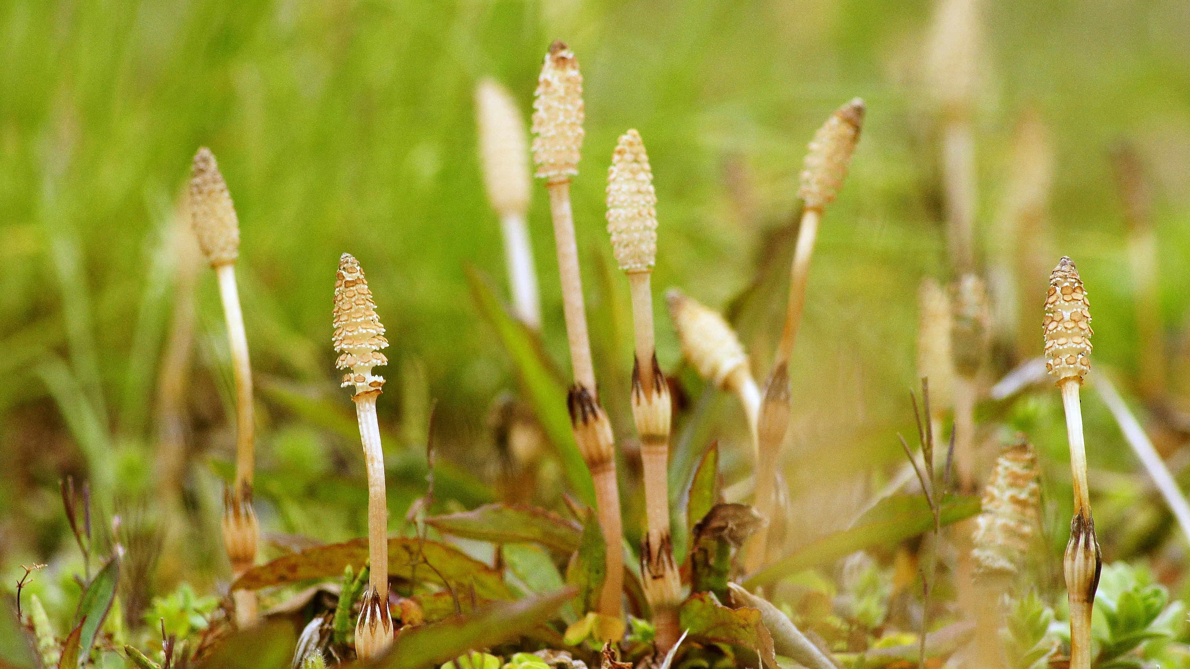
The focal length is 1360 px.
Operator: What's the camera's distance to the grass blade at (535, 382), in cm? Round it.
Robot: Looks like 35 cm.
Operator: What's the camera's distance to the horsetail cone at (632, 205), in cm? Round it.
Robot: Looks like 25 cm.
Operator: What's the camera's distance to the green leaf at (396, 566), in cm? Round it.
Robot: Looks like 28 cm.
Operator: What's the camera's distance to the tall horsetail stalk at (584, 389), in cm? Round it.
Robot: Looks like 27 cm.
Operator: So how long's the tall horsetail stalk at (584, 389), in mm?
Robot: Probably 113 mm.
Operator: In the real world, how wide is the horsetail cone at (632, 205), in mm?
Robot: Looks like 9 mm.
